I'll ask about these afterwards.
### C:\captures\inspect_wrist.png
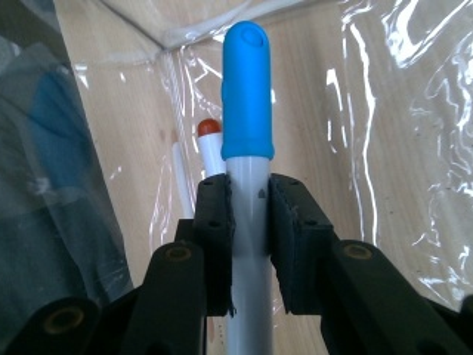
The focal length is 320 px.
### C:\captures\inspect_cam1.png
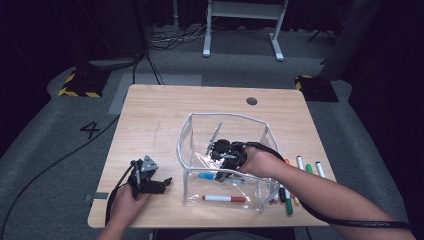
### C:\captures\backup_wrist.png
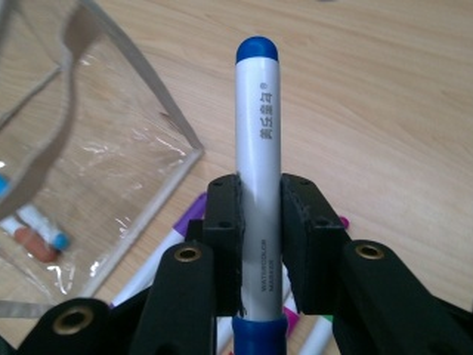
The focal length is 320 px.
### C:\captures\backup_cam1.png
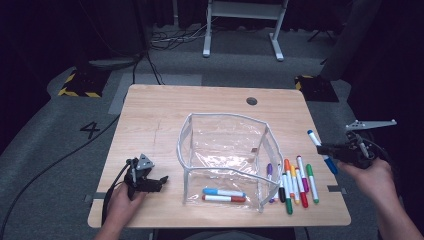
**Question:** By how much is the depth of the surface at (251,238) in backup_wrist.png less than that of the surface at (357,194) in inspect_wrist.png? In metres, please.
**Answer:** 0.090 m

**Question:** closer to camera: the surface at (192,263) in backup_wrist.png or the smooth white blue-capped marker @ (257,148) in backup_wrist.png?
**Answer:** the surface at (192,263) in backup_wrist.png

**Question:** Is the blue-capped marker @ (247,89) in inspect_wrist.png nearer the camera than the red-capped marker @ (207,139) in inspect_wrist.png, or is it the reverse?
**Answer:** the blue-capped marker

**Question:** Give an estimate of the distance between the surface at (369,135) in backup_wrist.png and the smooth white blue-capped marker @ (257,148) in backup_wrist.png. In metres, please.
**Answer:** 0.249 m

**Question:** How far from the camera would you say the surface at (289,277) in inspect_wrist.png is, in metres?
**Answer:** 0.080 m

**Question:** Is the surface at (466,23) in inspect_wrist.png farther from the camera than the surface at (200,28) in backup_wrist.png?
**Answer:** no

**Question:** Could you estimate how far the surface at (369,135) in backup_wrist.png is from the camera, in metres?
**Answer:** 0.318 m

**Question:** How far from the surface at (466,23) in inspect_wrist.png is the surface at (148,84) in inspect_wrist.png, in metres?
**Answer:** 0.181 m

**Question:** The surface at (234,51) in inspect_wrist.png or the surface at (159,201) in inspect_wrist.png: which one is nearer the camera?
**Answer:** the surface at (234,51) in inspect_wrist.png

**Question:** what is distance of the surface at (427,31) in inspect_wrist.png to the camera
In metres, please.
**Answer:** 0.175 m

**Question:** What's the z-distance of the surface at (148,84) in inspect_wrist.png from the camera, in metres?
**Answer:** 0.206 m

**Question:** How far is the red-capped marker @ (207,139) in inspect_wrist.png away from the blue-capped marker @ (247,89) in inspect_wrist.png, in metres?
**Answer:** 0.084 m

